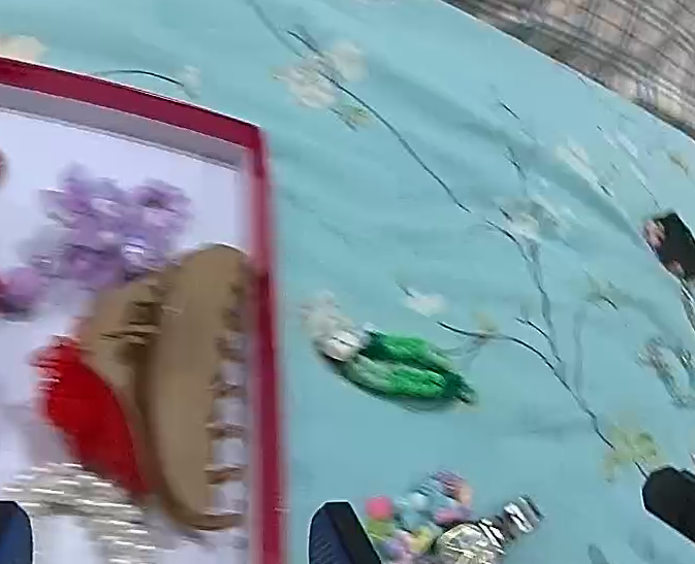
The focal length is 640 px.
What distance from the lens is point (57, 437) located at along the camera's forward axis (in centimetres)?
20.3

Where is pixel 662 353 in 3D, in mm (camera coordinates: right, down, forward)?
(242, 45, 440)

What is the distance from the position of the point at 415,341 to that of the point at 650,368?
20.3cm

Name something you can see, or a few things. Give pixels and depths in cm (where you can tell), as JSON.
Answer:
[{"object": "red-rimmed box", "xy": [257, 244], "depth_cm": 28.4}, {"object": "wristwatch", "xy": [484, 543], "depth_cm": 28.2}, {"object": "green bracelet", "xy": [397, 368]}]

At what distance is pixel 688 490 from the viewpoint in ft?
0.684

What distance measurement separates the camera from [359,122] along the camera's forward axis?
41.4 cm

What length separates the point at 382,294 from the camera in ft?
1.157

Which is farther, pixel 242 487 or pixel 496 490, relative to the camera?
pixel 496 490

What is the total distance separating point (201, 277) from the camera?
0.230 meters

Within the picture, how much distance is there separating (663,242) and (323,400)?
15.59 inches

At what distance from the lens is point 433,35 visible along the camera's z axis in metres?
0.503

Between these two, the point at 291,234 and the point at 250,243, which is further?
the point at 291,234

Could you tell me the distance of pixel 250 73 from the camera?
378 millimetres

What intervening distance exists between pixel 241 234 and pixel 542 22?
0.494 metres

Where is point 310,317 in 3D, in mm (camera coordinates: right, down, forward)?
(-18, 17, 308)

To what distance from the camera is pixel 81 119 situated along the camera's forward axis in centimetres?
29.3

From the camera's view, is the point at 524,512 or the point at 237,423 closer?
the point at 237,423

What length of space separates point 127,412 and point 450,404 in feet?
0.606
